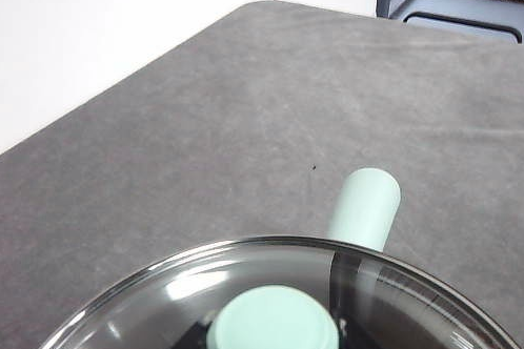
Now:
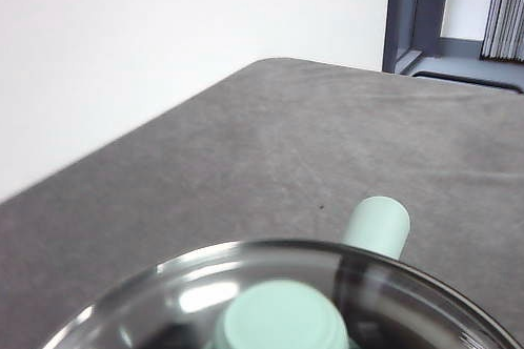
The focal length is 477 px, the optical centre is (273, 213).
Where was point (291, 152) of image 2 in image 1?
[283, 108]
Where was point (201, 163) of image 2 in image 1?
[190, 120]
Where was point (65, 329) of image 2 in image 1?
[60, 333]
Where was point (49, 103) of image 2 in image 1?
[28, 58]
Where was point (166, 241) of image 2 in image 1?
[158, 205]
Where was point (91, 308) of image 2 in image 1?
[84, 312]
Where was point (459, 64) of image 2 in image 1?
[455, 2]
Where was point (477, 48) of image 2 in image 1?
out of view
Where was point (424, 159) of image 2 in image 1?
[419, 114]
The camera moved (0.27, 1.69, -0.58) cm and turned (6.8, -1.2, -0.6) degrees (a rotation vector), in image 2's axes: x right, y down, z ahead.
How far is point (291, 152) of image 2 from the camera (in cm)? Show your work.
Same point in image 1: (283, 108)
Lens distortion: small
Without the rotation = (283, 108) rotated by (-6.8, 1.2, 0.6) degrees = (294, 166)
Disparity in y = 166 − 152 = 14 px
Pixels from centre = 166 − 213 = -47 px
Depth = (focal length × move down − pixels from centre × move ahead) / disparity = (477 × 1.69 − (-47) × (-0.58)) / 14 = (806.13 − 27.26) / 14 = 778.87 / 14 = 55.6 cm
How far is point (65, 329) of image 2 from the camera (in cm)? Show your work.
Same point in image 1: (60, 333)
Lens distortion: small
Without the rotation = (60, 333) rotated by (-6.8, 1.2, 0.6) degrees = (63, 392)
Disparity in y = 392 − 329 = 63 px
Pixels from centre = 392 − 213 = 179 px
Depth = (focal length × move down − pixels from centre × move ahead) / disparity = (477 × 1.69 − 179 × (-0.58)) / 63 = (806.13 − (-103.82)) / 63 = 909.95 / 63 = 14.4 cm
